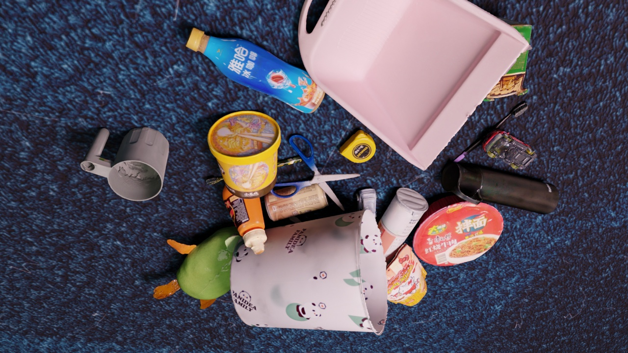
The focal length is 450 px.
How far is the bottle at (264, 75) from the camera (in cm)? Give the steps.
Edge pixels: (189, 35), (321, 101)
Physical size across the line of sight ≈ 22.8 cm
Size in the image = sqrt((321 - 189)^2 + (101 - 35)^2) = 148 px
Depth = focal length * physical size / size in the image = 450 * 22.8 / 148 = 69.3 cm
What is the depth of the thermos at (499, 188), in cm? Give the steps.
Edge pixels: (441, 174), (557, 203)
Physical size across the line of sight ≈ 24.1 cm
Size in the image = sqrt((557 - 441)^2 + (203 - 174)^2) = 120 px
Depth = focal length * physical size / size in the image = 450 * 24.1 / 120 = 90.4 cm
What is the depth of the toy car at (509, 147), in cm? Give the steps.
Edge pixels: (488, 135), (531, 161)
Physical size across the line of sight ≈ 9.6 cm
Size in the image = sqrt((531 - 488)^2 + (161 - 135)^2) = 50 px
Depth = focal length * physical size / size in the image = 450 * 9.6 / 50 = 86.4 cm
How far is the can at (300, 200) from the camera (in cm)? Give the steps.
Edge pixels: (265, 208), (325, 192)
Physical size across the line of sight ≈ 11.9 cm
Size in the image = sqrt((325 - 265)^2 + (208 - 192)^2) = 62 px
Depth = focal length * physical size / size in the image = 450 * 11.9 / 62 = 86.4 cm
